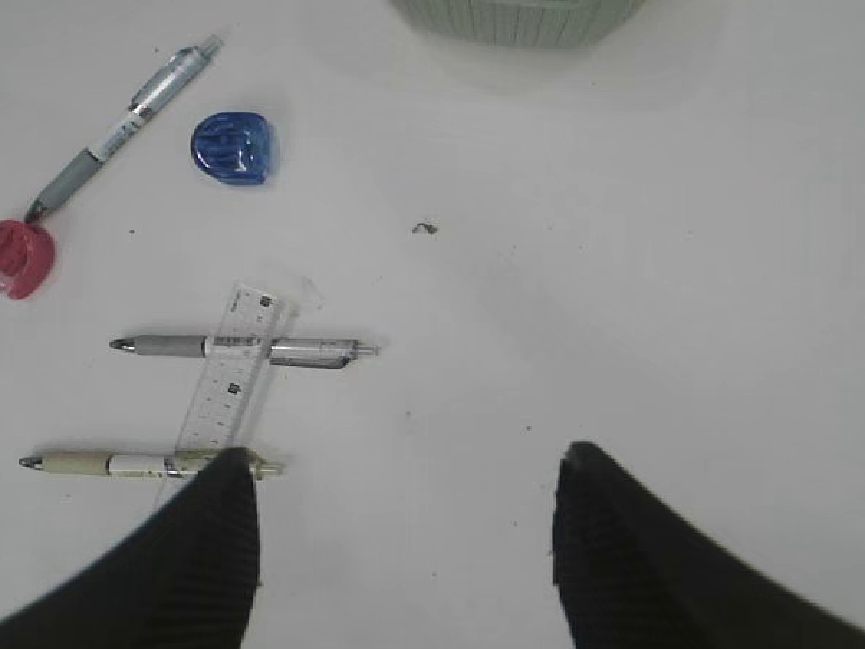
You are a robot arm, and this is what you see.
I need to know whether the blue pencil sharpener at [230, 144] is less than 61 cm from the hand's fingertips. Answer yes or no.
Yes
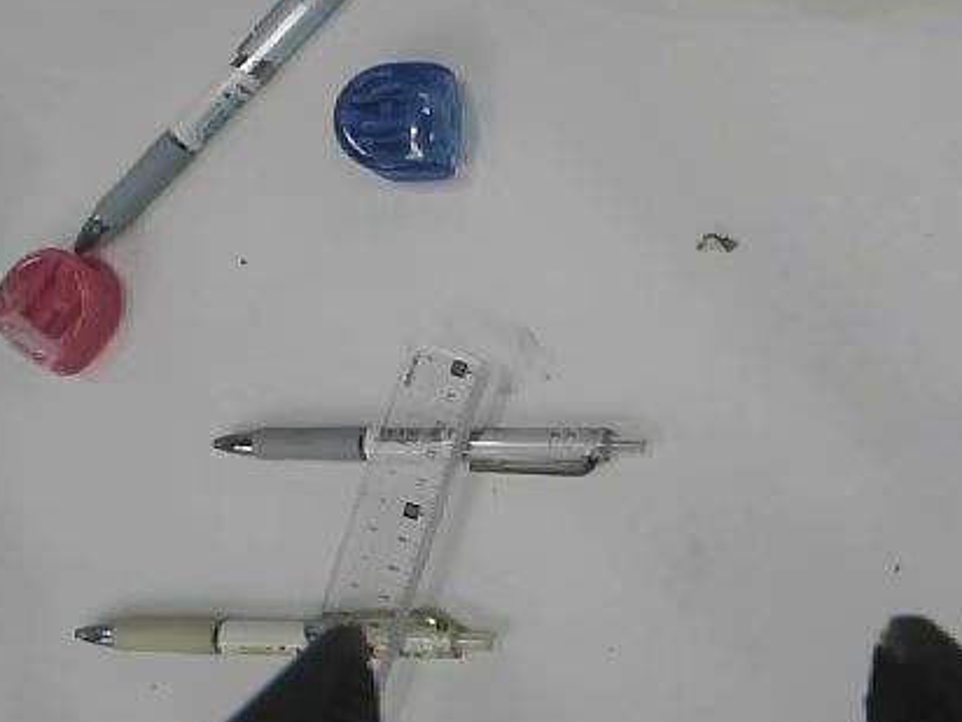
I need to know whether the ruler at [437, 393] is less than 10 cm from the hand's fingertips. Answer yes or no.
No
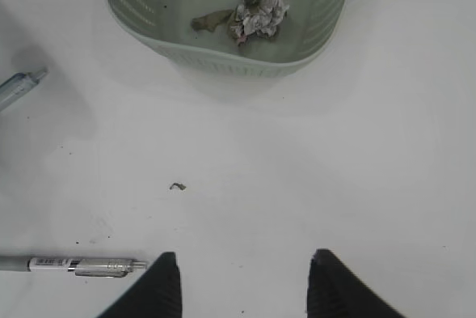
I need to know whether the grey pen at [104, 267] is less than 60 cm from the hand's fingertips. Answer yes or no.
Yes
